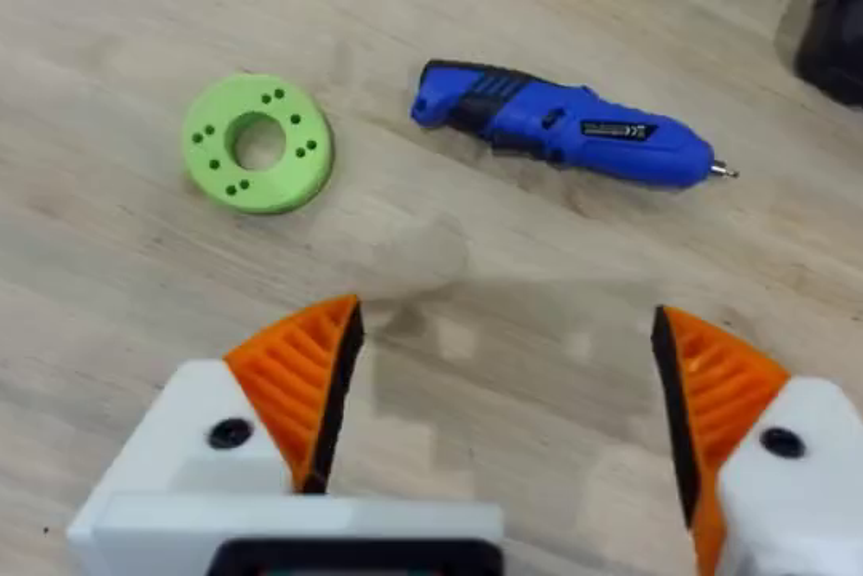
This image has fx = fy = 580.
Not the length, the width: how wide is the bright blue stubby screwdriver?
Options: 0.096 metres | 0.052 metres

0.052 metres

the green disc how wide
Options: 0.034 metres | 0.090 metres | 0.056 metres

0.090 metres

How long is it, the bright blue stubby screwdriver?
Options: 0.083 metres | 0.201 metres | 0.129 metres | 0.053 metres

0.201 metres

